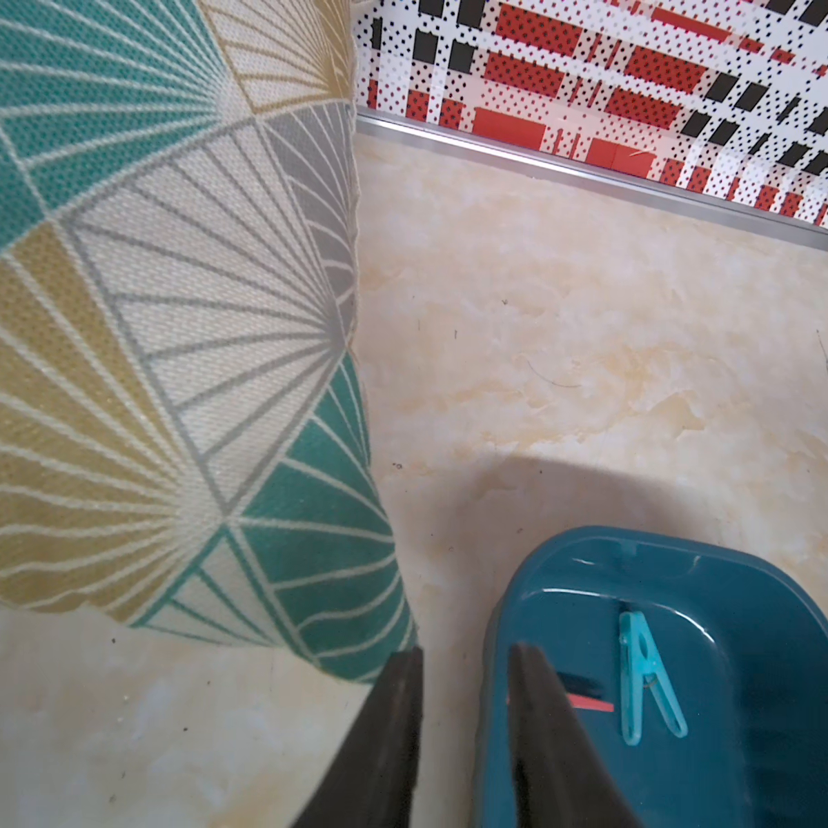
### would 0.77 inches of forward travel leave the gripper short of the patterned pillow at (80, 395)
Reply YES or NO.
YES

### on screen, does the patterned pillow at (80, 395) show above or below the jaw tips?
above

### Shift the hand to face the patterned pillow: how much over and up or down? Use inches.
left 3.4 inches, then up 1.7 inches

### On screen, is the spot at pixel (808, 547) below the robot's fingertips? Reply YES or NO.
NO

